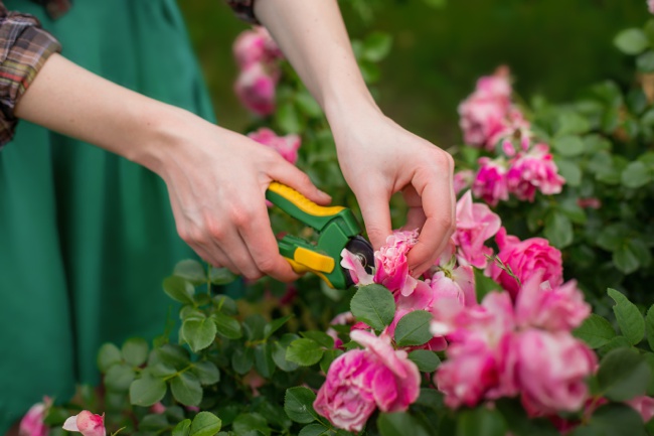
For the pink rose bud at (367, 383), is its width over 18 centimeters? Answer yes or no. no
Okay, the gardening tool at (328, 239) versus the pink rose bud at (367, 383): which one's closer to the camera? pink rose bud
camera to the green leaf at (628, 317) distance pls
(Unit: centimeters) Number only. 85.6
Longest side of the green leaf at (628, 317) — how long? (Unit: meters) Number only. 0.050
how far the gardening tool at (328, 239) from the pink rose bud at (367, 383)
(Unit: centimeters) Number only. 22.0
